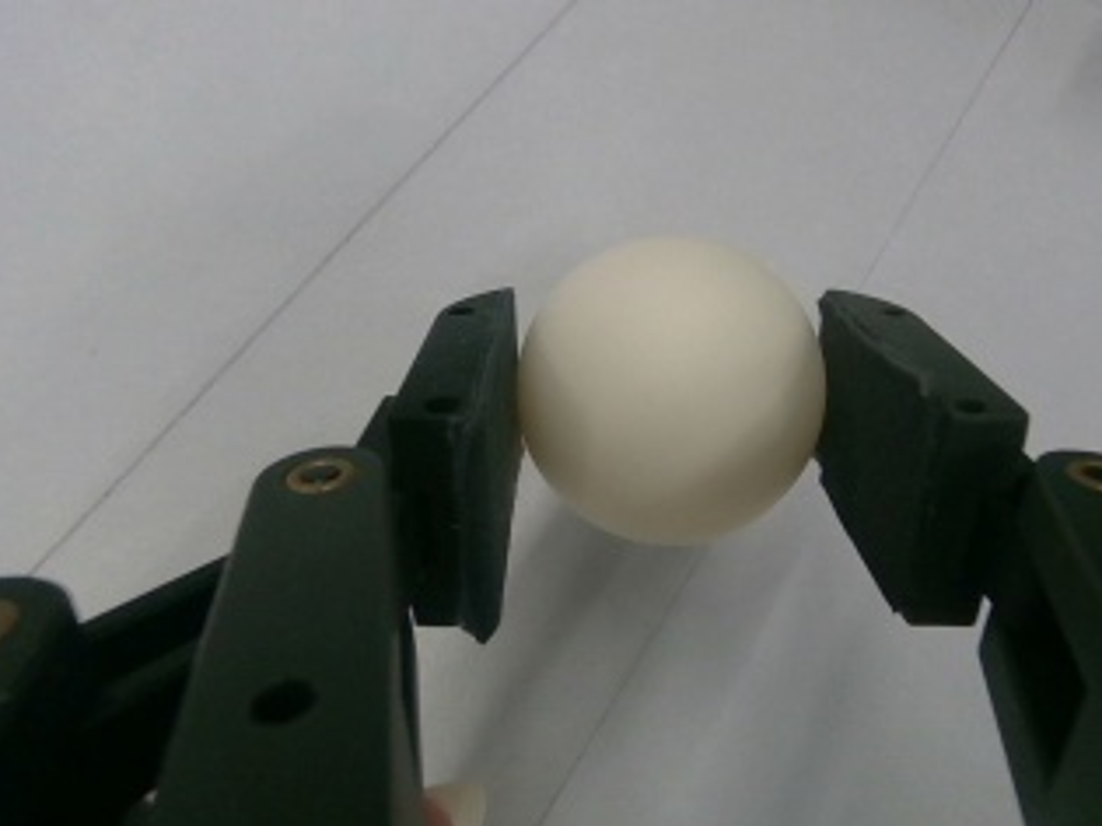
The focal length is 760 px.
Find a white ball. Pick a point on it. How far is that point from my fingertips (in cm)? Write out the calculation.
Where the fingertips would meet: at (652, 387), depth ≈ 10.8 cm
White ball: at (673, 369), depth ≈ 9.3 cm
Forward = object depth - fingertip depth = 9.3 - 10.8 = -1.5 cm
Right of the fingertips ≈ 0.2 cm
Down from the fingertips ≈ -0.2 cm
Total distance = sqrt(forward^2 + right^2 + down^2) = sqrt((-1.5)^2 + 0.2^2 + (-0.2)^2) = 1.5 cm
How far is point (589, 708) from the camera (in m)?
0.126
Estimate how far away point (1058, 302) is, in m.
0.165
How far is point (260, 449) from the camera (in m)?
0.136
